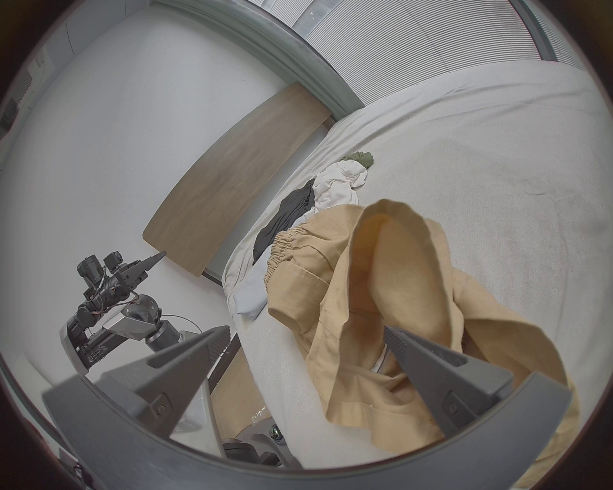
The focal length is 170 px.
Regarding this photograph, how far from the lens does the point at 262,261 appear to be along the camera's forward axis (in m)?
0.485

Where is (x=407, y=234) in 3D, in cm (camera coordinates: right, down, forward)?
(7.1, -0.8, 10.4)

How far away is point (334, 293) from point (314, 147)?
1298 mm

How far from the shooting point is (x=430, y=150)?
0.273 m

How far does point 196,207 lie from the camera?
0.775 meters

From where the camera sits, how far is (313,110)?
1.032 metres

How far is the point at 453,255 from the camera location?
161 millimetres

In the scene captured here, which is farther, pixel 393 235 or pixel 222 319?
pixel 222 319

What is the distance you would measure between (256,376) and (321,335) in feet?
0.874

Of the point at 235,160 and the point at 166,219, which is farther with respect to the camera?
the point at 235,160

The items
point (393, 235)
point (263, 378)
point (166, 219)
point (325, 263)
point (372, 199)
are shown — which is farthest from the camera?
point (166, 219)

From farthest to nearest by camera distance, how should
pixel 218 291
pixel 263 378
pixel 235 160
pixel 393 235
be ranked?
1. pixel 218 291
2. pixel 235 160
3. pixel 263 378
4. pixel 393 235

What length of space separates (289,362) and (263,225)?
24.80 inches

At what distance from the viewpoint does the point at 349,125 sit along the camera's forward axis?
83.0cm

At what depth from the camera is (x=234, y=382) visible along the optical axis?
893mm

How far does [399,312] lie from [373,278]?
34mm

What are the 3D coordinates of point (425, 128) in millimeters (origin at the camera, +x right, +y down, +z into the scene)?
(313, -305, 318)

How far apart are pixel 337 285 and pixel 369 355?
10.8 centimetres

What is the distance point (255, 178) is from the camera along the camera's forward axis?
904 mm

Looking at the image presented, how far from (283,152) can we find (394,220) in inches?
41.45

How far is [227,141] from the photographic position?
0.805 m

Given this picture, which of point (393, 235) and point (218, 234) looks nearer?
point (393, 235)

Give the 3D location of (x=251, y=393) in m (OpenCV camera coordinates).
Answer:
(-0.324, 0.881, 0.753)
